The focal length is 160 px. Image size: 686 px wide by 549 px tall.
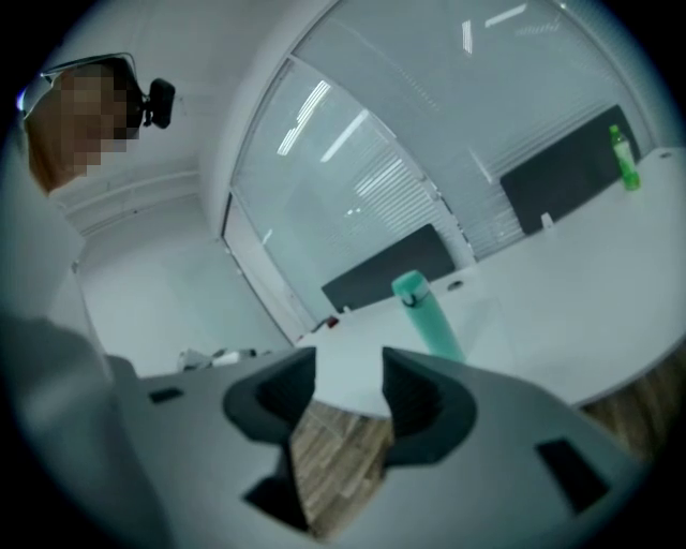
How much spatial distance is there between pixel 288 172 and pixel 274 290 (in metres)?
1.40

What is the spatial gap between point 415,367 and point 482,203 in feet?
2.35

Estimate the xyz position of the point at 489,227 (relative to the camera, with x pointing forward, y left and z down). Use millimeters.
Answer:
(506, -572, -172)

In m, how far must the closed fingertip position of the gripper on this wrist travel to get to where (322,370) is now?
0.61

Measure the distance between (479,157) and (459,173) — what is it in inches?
4.13

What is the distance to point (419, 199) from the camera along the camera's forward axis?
2.036 feet

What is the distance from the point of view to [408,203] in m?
0.65

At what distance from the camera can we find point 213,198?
1.65m

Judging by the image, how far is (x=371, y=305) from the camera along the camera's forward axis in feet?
3.07

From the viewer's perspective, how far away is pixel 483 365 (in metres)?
0.23

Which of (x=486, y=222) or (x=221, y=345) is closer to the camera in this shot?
(x=486, y=222)

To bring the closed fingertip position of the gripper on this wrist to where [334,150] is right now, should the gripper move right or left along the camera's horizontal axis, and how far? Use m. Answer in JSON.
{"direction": "left", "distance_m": 0.050}

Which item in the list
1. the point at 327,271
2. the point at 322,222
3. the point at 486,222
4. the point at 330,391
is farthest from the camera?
the point at 327,271

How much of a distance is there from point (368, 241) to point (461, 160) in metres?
0.56

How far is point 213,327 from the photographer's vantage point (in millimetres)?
1559

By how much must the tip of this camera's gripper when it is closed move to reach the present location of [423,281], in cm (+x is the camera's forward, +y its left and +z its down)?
(15.2, -14.0, -3.5)

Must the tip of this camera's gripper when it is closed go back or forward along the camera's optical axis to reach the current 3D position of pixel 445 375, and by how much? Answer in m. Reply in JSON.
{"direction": "back", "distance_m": 0.046}

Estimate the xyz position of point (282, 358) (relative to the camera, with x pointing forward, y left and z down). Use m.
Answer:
(0.083, 0.037, 0.051)

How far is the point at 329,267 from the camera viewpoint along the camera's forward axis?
1038 mm

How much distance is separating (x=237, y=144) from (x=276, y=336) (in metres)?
2.22

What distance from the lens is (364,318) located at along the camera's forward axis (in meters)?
0.82

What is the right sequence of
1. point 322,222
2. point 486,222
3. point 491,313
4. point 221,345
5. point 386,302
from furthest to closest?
point 221,345
point 322,222
point 386,302
point 486,222
point 491,313

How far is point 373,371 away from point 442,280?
0.49 meters

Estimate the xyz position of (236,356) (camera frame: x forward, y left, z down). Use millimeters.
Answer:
(147, 122, 96)

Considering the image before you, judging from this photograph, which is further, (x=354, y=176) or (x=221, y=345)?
(x=221, y=345)

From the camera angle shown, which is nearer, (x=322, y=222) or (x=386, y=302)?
(x=386, y=302)

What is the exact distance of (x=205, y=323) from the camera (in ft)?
4.96
